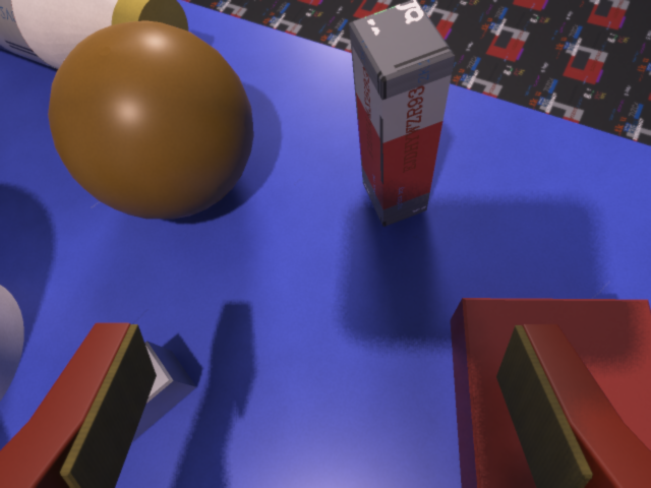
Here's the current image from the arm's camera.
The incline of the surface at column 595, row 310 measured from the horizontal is 0 degrees.
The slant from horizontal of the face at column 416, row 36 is 0 degrees.
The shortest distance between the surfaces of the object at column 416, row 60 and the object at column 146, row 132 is 3.8 cm.
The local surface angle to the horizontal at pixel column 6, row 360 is 86 degrees.
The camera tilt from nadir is 25 degrees.
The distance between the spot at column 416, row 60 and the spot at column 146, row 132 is 7.7 cm.
